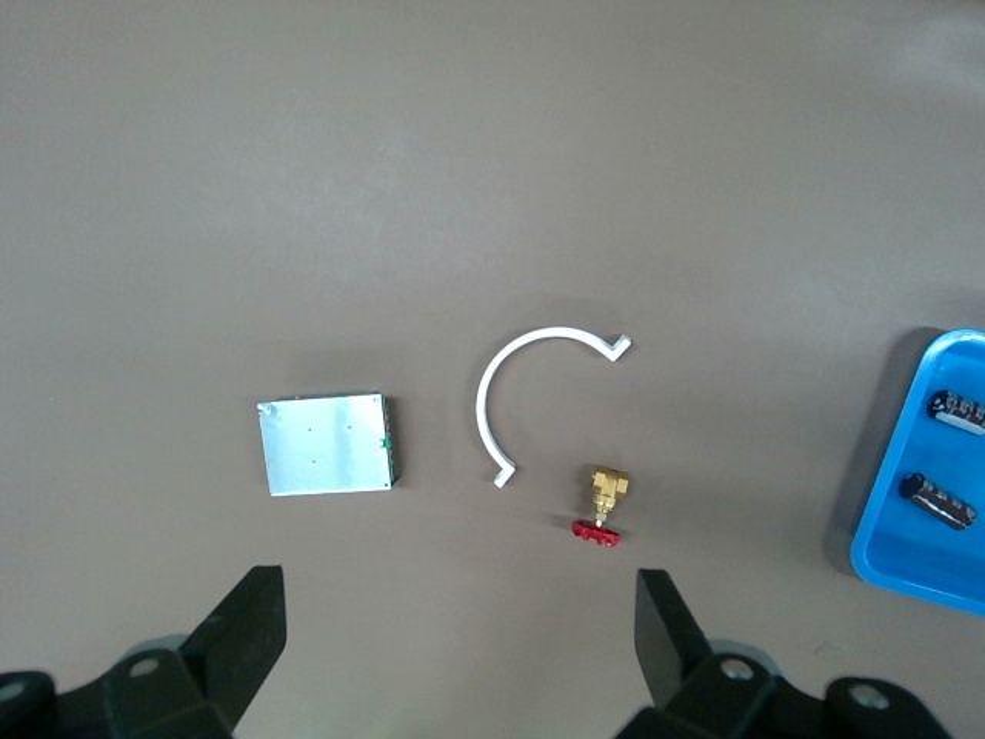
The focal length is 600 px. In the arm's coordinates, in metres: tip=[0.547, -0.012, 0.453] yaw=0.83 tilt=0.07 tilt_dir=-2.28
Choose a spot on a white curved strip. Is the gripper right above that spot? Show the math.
White curved strip: at (559, 331)
Going straight down, the gripper lands at: (519, 395)
Gap right in the picture ≈ 0.041 m
Gap up in the picture ≈ 0.065 m
Picture right, in the arm's axes = (cos(yaw), sin(yaw)) = (cos(0.83), sin(0.83)) = (0.675, 0.738)
Picture up, in the arm's axes = (-sin(yaw), cos(yaw)) = (-0.738, 0.675)
Move = gap right · picture right + gap up · picture up = 0.041 · (0.675, 0.738) + 0.065 · (-0.738, 0.675) = (-0.020, 0.074) m
New position = tip + move = (0.547, -0.012) + (-0.020, 0.074) = (0.527, 0.062) m
Length of the move = √((-0.020)² + 0.074²) = 0.077 m
Lined up (within 0.02 m)? 0.077 ≥ 0.02, so no
